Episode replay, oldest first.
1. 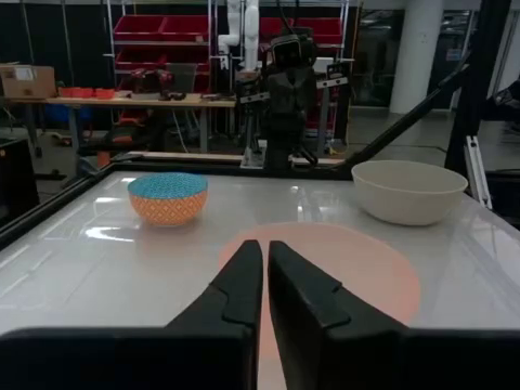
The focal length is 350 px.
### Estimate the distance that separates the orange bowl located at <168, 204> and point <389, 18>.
around 5.00 meters

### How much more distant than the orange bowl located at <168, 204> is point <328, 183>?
around 0.27 meters

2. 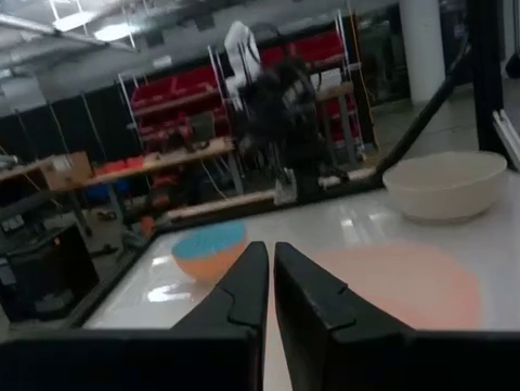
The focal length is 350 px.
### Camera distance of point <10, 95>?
around 4.57 meters

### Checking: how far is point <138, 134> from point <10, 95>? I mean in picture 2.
around 1.85 meters

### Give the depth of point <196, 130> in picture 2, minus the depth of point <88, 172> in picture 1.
2.81 meters

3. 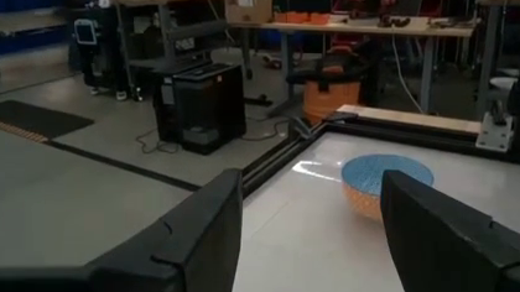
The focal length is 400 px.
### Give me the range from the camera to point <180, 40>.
around 3.92 meters

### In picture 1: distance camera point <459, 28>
around 4.57 meters

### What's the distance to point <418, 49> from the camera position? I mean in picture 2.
around 4.53 meters

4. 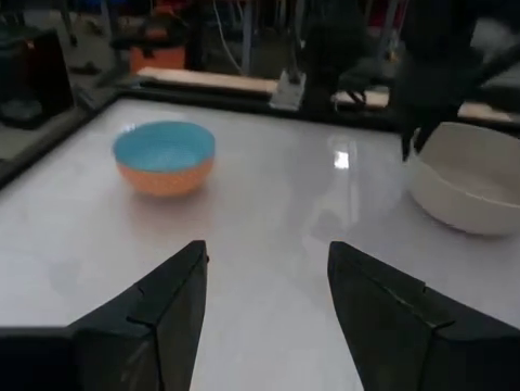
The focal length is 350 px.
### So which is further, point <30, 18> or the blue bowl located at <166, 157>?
point <30, 18>

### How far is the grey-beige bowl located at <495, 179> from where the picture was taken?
around 0.48 meters

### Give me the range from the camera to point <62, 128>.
around 0.55 meters

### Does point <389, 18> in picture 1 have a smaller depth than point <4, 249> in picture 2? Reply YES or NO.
NO

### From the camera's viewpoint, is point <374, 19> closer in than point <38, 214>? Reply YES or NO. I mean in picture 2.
NO

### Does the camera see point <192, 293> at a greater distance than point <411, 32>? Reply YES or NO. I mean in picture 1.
NO

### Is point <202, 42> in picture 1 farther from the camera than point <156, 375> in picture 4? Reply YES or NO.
YES

